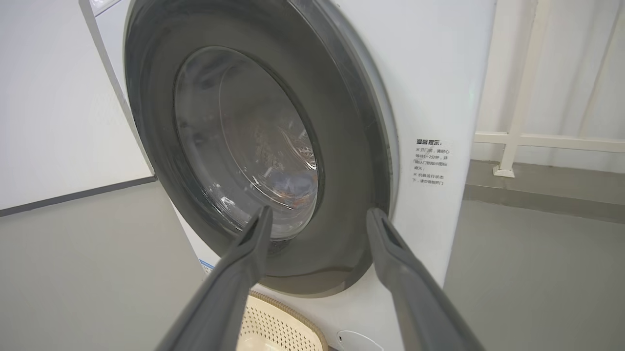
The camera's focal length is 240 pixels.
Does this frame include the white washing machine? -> yes
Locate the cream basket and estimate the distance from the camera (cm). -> (279,326), 46.8 cm
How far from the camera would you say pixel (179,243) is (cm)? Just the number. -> 89.8
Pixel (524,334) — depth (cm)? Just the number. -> 46.4
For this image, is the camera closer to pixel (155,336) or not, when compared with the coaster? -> not visible
